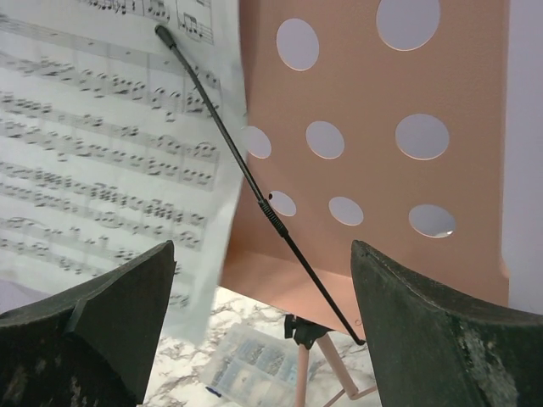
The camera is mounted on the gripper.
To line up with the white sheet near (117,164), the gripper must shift left.
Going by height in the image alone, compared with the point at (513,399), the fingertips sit higher.
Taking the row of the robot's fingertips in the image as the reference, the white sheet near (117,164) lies above it.
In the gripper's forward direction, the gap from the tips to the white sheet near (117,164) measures 67 millimetres.
